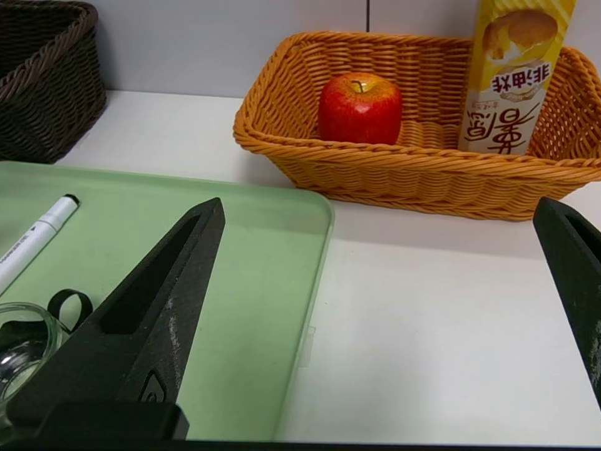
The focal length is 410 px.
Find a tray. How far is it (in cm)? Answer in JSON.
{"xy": [279, 220], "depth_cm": 38.0}
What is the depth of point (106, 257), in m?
0.354
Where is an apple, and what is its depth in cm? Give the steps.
Position in the image: (360, 110)
Edge pixels: (319, 105), (402, 110)
Size in pixels = √((402 - 319)² + (110 - 105)²) = 83 px
True size ≈ 7.5 cm
Depth = focal length × true size / size in pixels = 410 × 7.5 / 83 = 37.0 cm
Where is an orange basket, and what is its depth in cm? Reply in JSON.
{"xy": [416, 174], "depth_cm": 32.3}
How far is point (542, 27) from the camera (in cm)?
27.8
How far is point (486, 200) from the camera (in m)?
0.343
